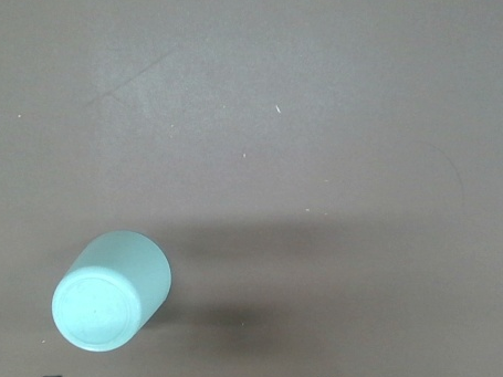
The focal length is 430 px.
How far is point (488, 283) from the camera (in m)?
0.338
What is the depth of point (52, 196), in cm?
33.5
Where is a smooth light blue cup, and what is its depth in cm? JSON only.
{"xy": [115, 284], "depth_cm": 26.1}
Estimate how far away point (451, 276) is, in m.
0.338
